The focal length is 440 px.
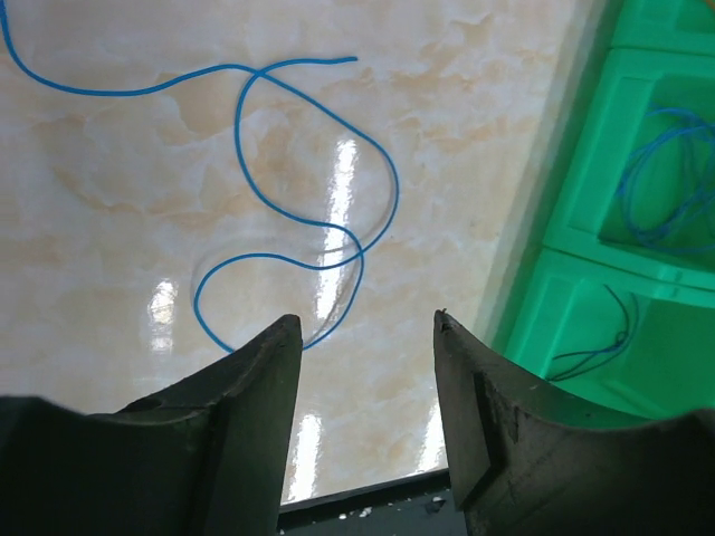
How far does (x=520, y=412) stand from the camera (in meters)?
0.067

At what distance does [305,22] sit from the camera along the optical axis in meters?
0.201

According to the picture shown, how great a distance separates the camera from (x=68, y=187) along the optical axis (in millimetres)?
181

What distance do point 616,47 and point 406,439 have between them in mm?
284

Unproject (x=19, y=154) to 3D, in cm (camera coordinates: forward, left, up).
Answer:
(17.1, 13.6, 4.5)

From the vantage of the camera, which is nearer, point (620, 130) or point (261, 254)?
point (261, 254)

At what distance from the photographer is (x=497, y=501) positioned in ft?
0.250

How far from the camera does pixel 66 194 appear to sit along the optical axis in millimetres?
182

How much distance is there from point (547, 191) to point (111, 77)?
261 mm

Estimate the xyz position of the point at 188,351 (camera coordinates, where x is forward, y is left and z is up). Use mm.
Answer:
(226, 91, -43)

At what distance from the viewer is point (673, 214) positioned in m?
0.355

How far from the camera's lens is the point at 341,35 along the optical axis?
0.209 metres

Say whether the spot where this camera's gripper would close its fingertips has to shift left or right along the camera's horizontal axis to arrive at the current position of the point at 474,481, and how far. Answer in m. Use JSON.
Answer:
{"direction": "right", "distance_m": 0.023}

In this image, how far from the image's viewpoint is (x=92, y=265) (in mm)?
195

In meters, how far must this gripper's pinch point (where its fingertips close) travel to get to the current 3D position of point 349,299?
0.109

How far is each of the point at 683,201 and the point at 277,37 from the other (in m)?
0.343

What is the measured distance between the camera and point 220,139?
20.1cm

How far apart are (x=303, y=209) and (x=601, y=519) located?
0.650ft

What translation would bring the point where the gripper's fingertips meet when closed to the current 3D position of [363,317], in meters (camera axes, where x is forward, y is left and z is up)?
(0.117, 0.001, -0.011)

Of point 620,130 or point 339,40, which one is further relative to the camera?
point 620,130

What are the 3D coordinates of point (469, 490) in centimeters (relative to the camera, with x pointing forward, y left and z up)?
(9.7, -2.4, -5.0)

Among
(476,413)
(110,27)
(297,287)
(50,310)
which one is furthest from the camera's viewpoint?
(297,287)

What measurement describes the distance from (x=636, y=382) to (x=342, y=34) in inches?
14.72

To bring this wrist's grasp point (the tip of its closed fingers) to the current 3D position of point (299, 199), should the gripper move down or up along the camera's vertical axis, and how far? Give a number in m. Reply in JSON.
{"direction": "up", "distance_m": 0.055}

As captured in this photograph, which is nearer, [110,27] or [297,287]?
[110,27]

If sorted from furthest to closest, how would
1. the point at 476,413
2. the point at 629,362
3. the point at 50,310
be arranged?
the point at 629,362 > the point at 50,310 > the point at 476,413

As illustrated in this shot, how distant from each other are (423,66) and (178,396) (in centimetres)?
21.2
